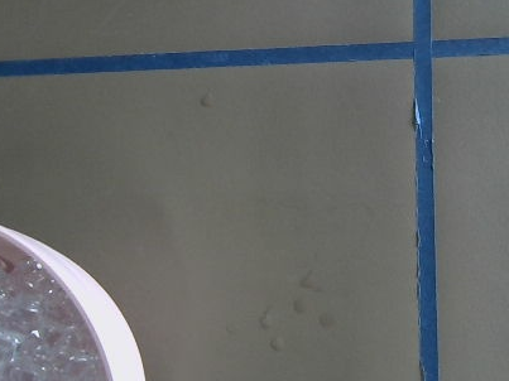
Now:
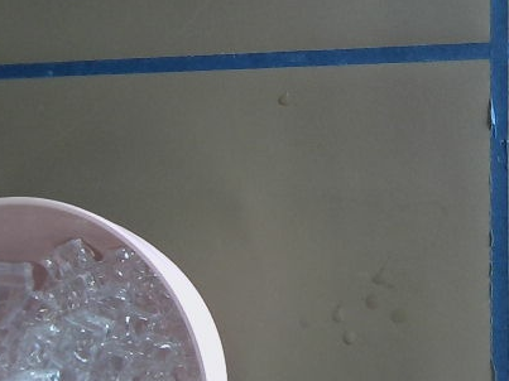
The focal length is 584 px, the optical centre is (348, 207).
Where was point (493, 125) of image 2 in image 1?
[418, 125]
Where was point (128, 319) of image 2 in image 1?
[38, 333]
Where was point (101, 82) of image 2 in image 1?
[13, 84]
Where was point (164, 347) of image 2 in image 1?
[80, 361]
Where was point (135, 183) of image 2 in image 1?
[51, 189]
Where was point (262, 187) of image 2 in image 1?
[184, 191]
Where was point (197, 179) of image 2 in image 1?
[117, 184]
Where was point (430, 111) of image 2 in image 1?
[355, 111]
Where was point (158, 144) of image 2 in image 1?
[74, 148]
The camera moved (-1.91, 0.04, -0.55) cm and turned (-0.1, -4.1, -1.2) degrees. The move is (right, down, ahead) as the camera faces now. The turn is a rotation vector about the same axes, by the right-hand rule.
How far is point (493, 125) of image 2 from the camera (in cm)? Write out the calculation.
Same point in image 1: (418, 125)
Lens distortion: small
Without the rotation = (418, 125) rotated by (0.1, 4.1, 1.2) degrees = (463, 125)
Shift in x = 463 - 493 = -30 px
Pixels from centre = 463 - 348 = 115 px
Depth = (focal length * move right - pixels from centre * move ahead) / shift = (584 * (-1.91) - 115 * (-0.55)) / (-30) = (-1115.44 - (-63.25)) / (-30) = -1052.19 / (-30) = 35.1 cm
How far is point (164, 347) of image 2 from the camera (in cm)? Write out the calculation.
Same point in image 1: (80, 361)
Lens distortion: small
Without the rotation = (80, 361) rotated by (0.1, 4.1, 1.2) degrees = (126, 350)
Shift in x = 126 - 164 = -38 px
Pixels from centre = 126 - 348 = -222 px
Depth = (focal length * move right - pixels from centre * move ahead) / shift = (584 * (-1.91) - (-222) * (-0.55)) / (-38) = (-1115.44 - 122.1) / (-38) = -1237.54 / (-38) = 32.6 cm
